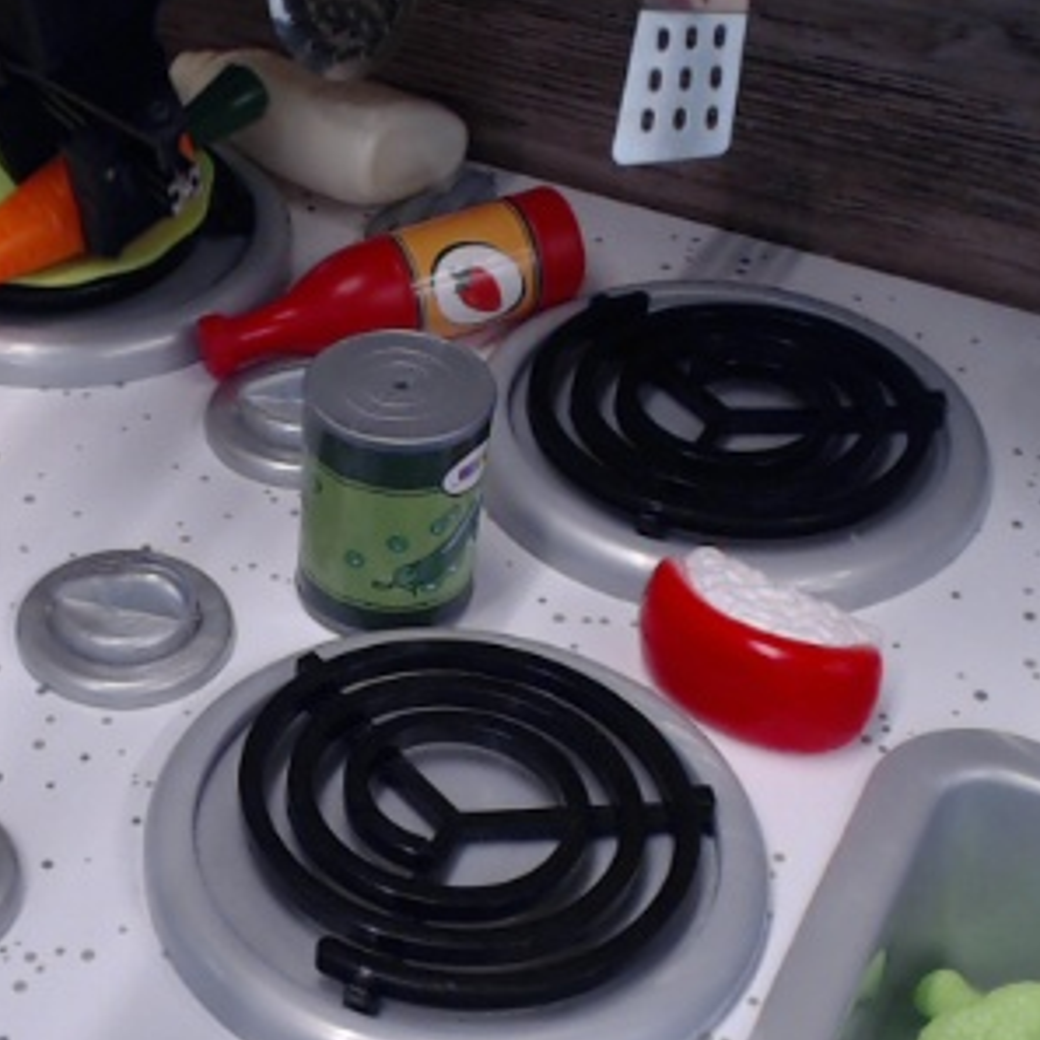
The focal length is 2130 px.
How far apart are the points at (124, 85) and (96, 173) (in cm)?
2.4
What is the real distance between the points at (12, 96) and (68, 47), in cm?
5.7
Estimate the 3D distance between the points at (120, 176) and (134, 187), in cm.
0.8
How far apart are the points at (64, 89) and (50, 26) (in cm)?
1.7
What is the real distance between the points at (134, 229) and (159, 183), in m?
0.046
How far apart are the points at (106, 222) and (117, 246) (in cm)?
1.4
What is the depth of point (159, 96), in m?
0.535
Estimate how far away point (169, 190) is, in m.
0.546
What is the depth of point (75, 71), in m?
0.541
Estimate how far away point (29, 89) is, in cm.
57.3
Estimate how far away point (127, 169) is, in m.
0.555
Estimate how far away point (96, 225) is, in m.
0.578
